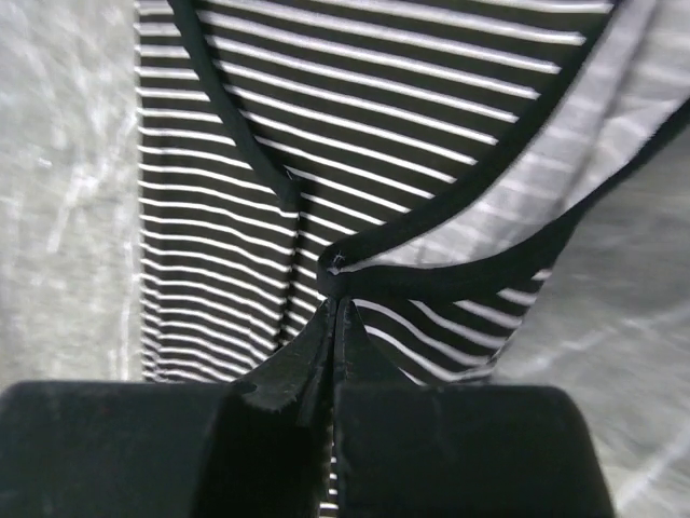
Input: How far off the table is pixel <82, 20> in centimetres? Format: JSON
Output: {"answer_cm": 0.0}
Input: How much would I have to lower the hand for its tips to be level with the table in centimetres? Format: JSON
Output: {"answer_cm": 5.5}
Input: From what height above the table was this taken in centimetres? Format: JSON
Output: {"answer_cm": 17.7}
